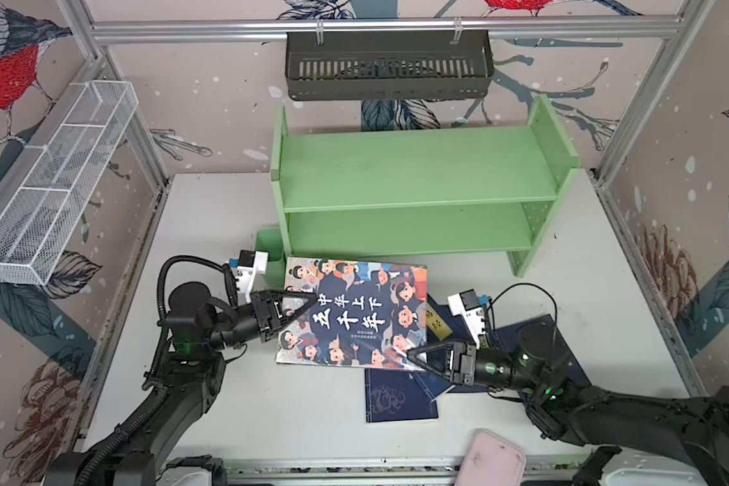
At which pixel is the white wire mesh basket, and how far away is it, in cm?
(29, 237), 71.5 cm
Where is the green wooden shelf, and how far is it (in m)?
(425, 191), 0.817 m
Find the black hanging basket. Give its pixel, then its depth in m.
(321, 66), 0.950 m
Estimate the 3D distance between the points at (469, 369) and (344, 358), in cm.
18.9
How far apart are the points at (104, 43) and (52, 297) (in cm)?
51.9
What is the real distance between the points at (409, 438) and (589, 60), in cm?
87.0
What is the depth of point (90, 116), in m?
0.912
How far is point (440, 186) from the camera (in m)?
1.179
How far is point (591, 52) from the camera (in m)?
1.000
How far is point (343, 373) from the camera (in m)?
0.887
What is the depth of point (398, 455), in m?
0.807
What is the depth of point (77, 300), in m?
0.934
